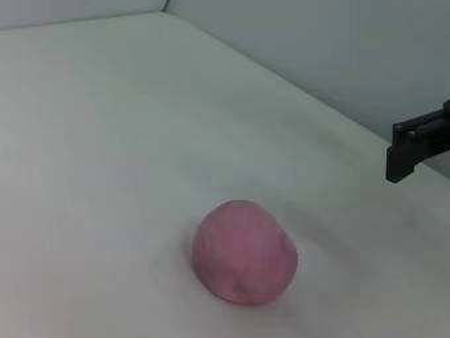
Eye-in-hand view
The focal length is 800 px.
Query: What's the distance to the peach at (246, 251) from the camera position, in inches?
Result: about 17.9 inches
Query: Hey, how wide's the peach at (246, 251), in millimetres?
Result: about 55 millimetres
